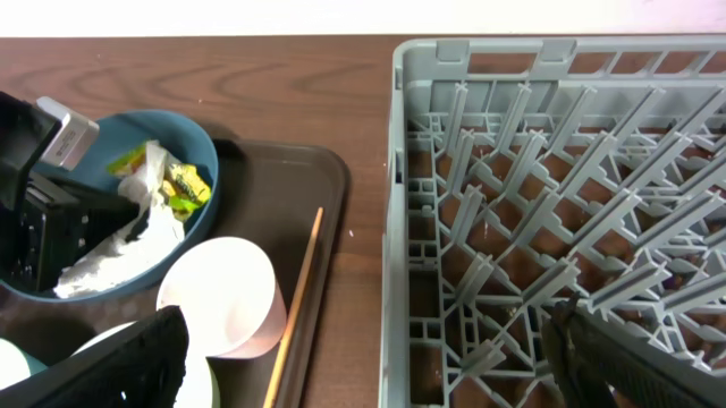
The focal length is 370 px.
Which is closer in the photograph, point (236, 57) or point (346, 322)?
point (346, 322)

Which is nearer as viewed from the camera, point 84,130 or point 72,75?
point 84,130

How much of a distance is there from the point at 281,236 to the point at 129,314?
144 mm

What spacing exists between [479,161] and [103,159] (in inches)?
14.96

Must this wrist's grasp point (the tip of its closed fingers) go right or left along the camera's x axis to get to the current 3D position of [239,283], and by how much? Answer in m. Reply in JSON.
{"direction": "left", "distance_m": 0.077}

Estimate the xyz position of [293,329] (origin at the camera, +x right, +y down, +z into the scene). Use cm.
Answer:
(-5.4, 10.3, 29.8)

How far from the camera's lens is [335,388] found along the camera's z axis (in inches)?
10.94

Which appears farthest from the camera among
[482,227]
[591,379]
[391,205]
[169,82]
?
[169,82]

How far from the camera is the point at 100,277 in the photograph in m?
0.293

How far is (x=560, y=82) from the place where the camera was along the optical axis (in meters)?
0.357

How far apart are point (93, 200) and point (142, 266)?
2.59 inches

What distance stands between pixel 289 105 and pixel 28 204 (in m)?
0.268

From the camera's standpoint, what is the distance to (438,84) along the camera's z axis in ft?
1.216

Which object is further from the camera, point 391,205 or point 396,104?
point 396,104

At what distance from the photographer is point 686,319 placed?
0.276 m

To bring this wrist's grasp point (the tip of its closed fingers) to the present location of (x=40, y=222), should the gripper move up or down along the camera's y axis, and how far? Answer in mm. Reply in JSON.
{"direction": "up", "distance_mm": 21}

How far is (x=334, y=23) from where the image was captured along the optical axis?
0.499 metres

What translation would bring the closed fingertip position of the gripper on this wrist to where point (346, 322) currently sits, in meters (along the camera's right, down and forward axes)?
(-0.011, 0.064, 0.209)

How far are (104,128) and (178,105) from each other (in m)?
0.101

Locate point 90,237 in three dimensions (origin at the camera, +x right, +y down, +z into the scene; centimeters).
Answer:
(-22.0, 2.9, 29.8)

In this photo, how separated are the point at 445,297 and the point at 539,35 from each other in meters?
0.402

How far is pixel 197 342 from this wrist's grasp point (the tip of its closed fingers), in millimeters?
164

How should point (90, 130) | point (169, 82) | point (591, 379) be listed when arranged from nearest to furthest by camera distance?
point (591, 379), point (90, 130), point (169, 82)

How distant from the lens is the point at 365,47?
0.494 metres

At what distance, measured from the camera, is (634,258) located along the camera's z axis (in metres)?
0.304

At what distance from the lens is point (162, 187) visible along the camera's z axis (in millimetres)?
349

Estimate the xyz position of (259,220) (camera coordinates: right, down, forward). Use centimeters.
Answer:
(-9.8, 1.8, 35.9)
